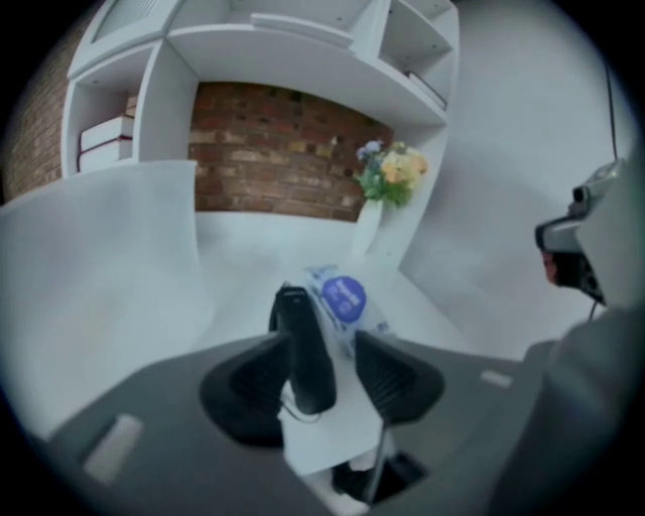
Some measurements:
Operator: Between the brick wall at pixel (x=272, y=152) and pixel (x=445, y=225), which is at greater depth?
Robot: That's pixel (x=445, y=225).
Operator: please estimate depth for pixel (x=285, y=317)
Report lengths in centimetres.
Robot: I'd estimate 20.0 centimetres.
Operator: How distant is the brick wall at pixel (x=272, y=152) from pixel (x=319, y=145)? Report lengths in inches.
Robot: Straight line: 6.9 inches.
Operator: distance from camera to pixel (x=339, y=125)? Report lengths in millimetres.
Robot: Close to 464 millimetres.
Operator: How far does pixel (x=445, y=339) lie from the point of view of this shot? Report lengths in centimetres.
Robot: Depth: 27.8 centimetres.
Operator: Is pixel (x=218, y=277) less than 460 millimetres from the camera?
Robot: Yes
